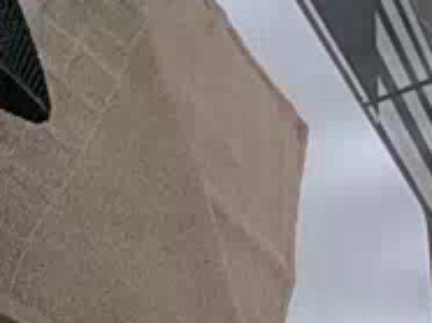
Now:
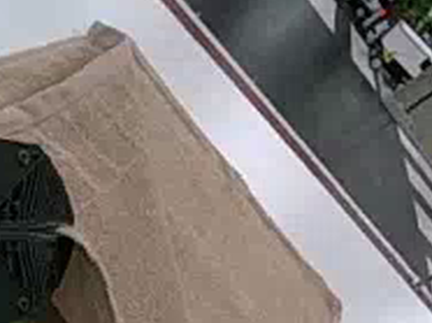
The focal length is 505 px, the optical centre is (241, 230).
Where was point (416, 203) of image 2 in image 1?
[378, 18]
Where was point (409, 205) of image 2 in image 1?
[371, 21]
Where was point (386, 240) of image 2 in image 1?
[342, 55]
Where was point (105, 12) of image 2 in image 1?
out of view
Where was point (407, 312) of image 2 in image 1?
[364, 145]
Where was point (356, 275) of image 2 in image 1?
[325, 109]
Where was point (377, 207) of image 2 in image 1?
[338, 19]
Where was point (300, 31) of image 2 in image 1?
out of view
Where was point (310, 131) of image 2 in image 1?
out of view
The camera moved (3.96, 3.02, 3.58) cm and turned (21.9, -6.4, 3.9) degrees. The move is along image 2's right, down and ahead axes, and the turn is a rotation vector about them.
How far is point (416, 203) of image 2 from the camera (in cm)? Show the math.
In image 1: (378, 18)
Lens distortion: small
Corrected for the turn = (378, 18) rotated by (-21.9, 6.4, -3.9) degrees = (419, 209)
Shift in y = 209 − 203 = 6 px, too small to triangulate
Depth by eye ≈ 498.3 cm
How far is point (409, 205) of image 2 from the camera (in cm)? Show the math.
In image 1: (371, 21)
Lens distortion: small
Corrected for the turn = (371, 21) rotated by (-21.9, 6.4, -3.9) degrees = (413, 212)
Shift in y = 212 − 205 = 7 px, too small to triangulate
Depth by eye ≈ 468.6 cm
